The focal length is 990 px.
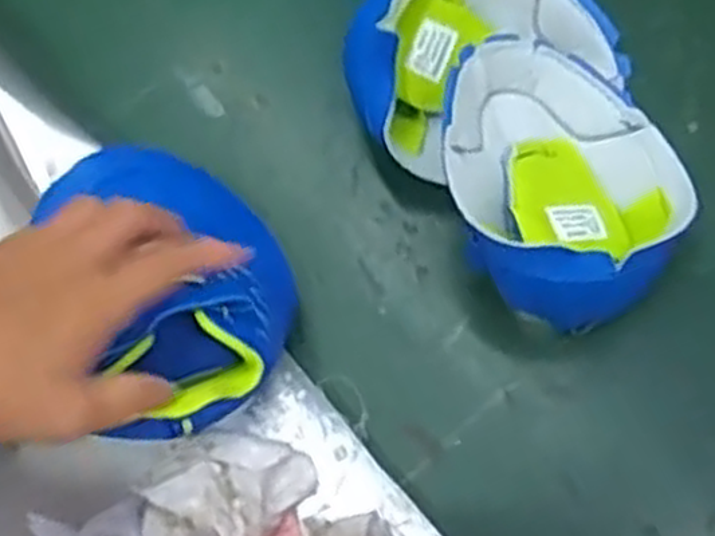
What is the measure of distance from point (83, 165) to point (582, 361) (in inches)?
12.12

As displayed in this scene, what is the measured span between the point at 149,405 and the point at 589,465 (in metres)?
0.245

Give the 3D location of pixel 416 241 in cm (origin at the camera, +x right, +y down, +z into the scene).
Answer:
(3.7, -1.6, 60.8)

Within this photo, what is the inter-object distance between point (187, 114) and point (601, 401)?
0.322 metres

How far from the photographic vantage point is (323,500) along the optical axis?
53.4cm

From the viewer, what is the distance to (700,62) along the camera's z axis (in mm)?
630

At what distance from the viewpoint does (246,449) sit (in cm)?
52.7

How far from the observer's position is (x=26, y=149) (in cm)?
56.6

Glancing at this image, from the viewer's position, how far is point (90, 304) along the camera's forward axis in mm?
449

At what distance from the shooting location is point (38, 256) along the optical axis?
46.2 cm

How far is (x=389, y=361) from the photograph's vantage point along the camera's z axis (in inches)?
23.07

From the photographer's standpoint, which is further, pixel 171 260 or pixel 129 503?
pixel 129 503

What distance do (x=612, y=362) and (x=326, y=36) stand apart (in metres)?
0.286

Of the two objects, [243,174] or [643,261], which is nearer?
[643,261]

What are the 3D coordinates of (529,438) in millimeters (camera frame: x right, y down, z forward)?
(98, 98, 560)

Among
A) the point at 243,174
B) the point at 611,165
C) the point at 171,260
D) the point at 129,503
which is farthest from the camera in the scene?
the point at 243,174

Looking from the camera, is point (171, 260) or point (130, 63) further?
point (130, 63)

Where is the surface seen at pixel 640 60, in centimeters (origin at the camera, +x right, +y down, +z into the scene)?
(18.7, -13.7, 63.6)

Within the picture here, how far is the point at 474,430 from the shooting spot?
0.565 metres

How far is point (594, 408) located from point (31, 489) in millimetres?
313

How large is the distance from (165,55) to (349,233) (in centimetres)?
18.2

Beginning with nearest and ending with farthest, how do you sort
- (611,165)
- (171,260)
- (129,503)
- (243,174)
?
(171,260) < (129,503) < (611,165) < (243,174)

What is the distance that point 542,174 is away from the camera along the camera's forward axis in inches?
22.57
